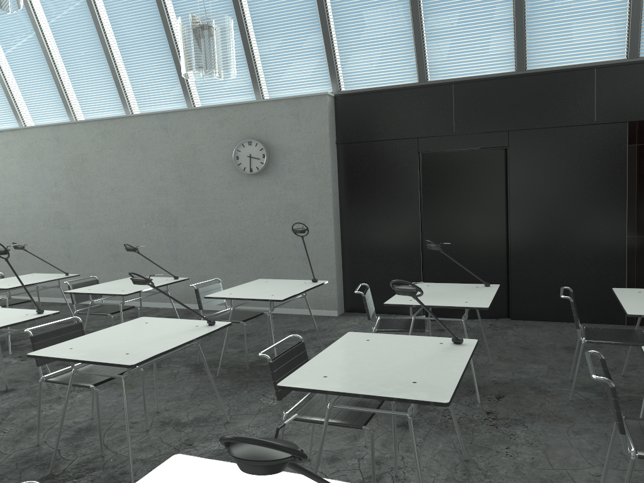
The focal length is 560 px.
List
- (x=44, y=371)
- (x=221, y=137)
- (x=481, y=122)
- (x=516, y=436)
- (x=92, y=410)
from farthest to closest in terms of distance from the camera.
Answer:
(x=221, y=137) > (x=481, y=122) > (x=44, y=371) > (x=92, y=410) > (x=516, y=436)

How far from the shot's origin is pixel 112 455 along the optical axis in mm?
3180

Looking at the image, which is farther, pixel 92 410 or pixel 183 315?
pixel 183 315

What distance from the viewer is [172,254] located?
284 inches

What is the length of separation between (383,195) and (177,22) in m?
3.25

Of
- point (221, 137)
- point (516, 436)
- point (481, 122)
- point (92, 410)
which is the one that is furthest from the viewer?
point (221, 137)

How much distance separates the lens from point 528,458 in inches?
116

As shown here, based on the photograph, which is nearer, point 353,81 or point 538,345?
point 538,345

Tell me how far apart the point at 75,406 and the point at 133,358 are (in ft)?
5.13

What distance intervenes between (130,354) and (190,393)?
1398 millimetres

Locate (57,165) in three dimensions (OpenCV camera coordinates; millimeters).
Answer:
(-3691, -1058, 7785)

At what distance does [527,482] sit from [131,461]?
6.41 ft

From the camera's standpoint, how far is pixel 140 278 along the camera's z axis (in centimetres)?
300

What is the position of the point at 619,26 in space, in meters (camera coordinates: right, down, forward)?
(2.78, -2.02, 5.22)

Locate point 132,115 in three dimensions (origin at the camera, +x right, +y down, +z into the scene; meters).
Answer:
(-2.45, -1.63, 7.21)

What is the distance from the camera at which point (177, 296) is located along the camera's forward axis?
727 cm

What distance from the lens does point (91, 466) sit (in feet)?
10.0

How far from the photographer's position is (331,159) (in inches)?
248

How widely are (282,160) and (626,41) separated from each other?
3663mm

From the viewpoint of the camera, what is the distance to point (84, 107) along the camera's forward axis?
304 inches

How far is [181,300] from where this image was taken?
7.25 m

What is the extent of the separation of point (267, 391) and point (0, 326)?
1.84 meters

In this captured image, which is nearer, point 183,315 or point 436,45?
point 436,45
